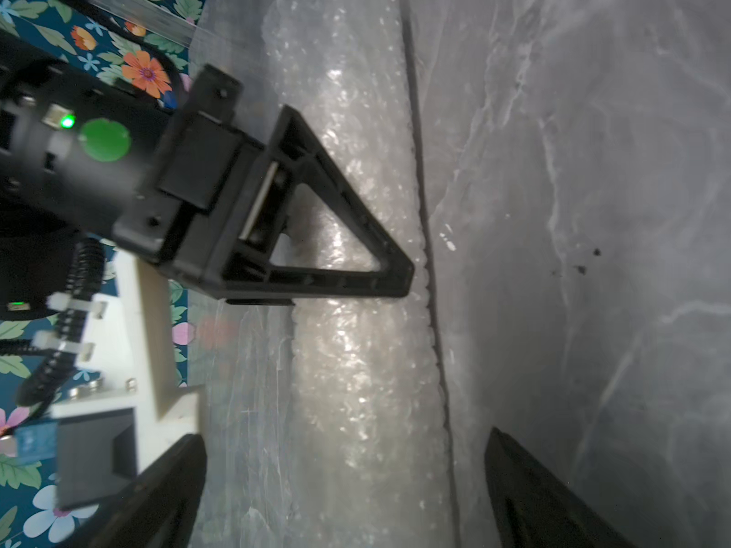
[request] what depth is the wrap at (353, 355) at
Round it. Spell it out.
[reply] Fourteen centimetres
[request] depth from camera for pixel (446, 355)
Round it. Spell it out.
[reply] Sixteen centimetres
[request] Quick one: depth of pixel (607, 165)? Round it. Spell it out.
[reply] Eleven centimetres
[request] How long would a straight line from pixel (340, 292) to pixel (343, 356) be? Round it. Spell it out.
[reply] Three centimetres
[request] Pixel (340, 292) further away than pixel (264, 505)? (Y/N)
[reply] N
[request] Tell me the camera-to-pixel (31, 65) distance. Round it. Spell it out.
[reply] Eleven centimetres
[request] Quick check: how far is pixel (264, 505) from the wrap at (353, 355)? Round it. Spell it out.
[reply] Twenty-eight centimetres
